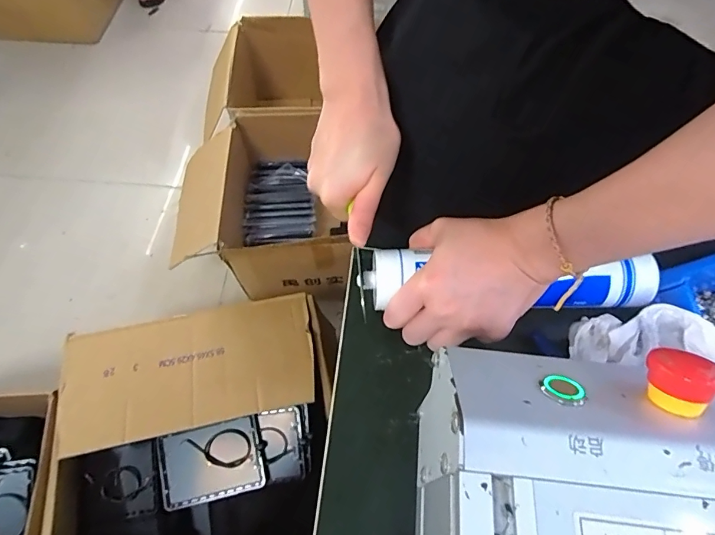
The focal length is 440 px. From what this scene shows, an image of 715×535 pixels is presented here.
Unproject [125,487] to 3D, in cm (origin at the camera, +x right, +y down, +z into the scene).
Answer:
(-39.6, 37.7, 74.9)

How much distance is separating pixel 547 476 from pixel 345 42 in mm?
298

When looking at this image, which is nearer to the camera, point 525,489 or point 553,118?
point 525,489

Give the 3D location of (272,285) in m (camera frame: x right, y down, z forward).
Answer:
(-0.214, 0.045, 1.100)

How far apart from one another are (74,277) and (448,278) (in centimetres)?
139.9

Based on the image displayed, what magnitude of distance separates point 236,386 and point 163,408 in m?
0.125

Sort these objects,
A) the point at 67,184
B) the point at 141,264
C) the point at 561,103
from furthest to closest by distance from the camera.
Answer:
the point at 67,184 → the point at 141,264 → the point at 561,103

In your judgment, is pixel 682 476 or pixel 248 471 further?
pixel 248 471

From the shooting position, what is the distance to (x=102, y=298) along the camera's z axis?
1.278 meters

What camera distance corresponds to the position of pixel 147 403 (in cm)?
75.6

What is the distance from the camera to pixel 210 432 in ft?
2.440

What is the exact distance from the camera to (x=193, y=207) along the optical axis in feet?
3.552

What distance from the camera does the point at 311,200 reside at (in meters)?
1.296

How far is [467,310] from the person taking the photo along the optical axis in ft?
0.995

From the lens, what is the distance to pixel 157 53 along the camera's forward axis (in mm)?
1916

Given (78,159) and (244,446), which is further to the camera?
(78,159)

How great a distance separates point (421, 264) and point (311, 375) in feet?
1.687

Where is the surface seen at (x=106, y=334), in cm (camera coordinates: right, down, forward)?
(-48.2, 12.9, 84.1)

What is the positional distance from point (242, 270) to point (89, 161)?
1.016 metres

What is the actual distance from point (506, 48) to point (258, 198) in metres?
1.078

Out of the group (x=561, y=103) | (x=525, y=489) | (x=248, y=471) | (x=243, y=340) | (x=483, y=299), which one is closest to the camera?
(x=525, y=489)

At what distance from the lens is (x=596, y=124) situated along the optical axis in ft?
0.830

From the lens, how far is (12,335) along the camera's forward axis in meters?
1.195
